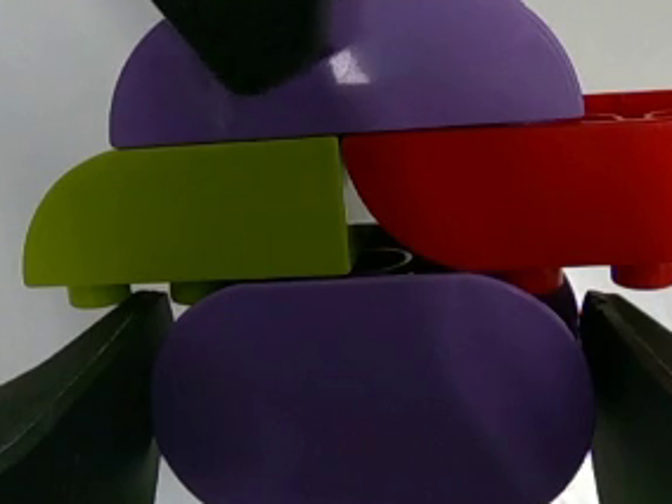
sensor-to-point at (595, 422) distance: 13.5 cm.
closer to camera (the point at (370, 467) vs the point at (670, 490)): The point at (670, 490).
the point at (448, 370) depth from viewpoint: 12.1 cm.
the point at (592, 244) z-depth: 11.7 cm.
the point at (325, 190) distance to camera: 11.7 cm.
measured distance the point at (670, 490) to the point at (448, 370): 3.1 cm.
the point at (595, 107) depth from viewpoint: 12.5 cm.
